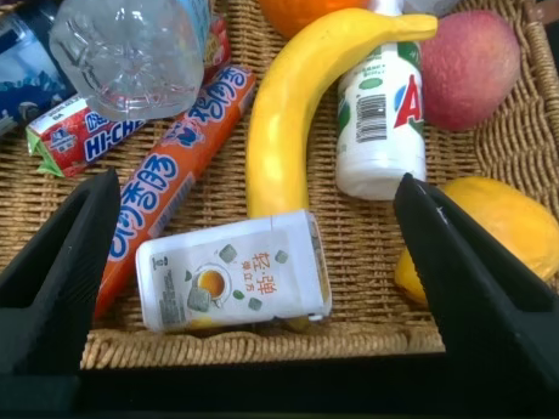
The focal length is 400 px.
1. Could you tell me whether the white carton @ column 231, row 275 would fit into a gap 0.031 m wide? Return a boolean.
False
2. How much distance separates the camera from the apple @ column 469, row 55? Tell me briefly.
0.241 m.
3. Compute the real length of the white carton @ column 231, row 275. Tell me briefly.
About 0.079 m.
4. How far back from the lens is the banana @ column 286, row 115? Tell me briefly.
Looks like 0.214 m.
